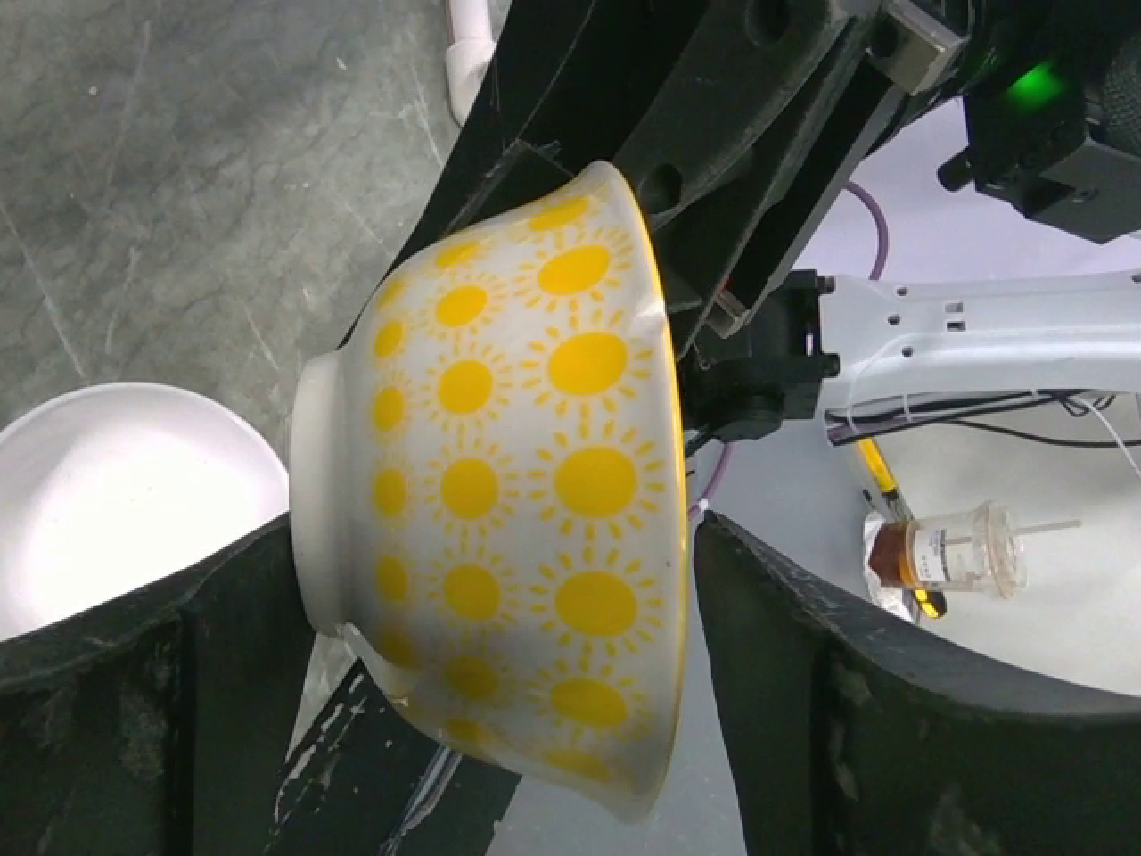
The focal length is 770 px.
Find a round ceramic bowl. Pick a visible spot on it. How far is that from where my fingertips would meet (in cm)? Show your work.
Where the fingertips would meet: pixel (510, 523), depth: about 14.9 cm
Round ceramic bowl: pixel (489, 464), depth: about 10.1 cm
Forward = object depth - fingertip depth = 10.1 - 14.9 = -4.8 cm
Right of the fingertips: about -0.1 cm
Down from the fingertips: about -1.3 cm
Total distance = sqrt(forward^2 + right^2 + down^2) = sqrt((-4.8)^2 + (-0.1)^2 + (-1.3)^2) = 5.0 cm
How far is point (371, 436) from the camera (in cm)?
10.9
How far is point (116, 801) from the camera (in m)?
0.074
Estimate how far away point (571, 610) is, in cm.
9.9
